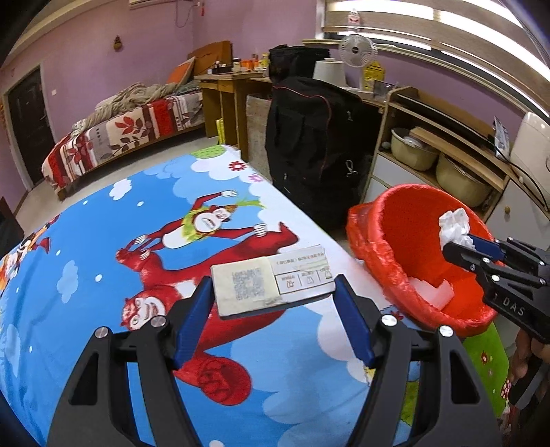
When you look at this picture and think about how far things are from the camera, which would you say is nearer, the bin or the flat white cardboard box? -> flat white cardboard box
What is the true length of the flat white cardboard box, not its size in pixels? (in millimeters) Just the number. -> 66
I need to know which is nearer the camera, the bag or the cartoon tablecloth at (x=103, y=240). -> bag
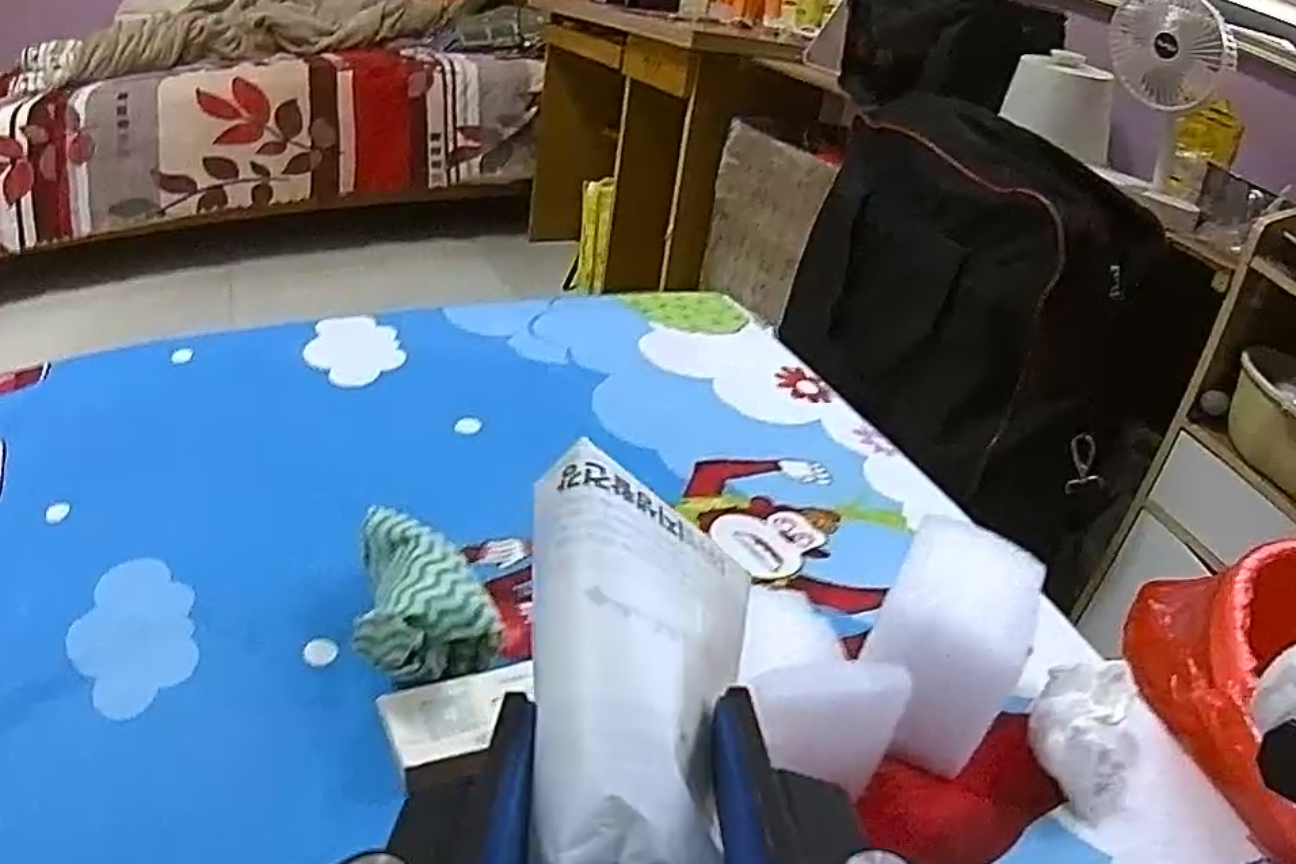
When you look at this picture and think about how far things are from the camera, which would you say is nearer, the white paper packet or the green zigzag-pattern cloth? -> white paper packet
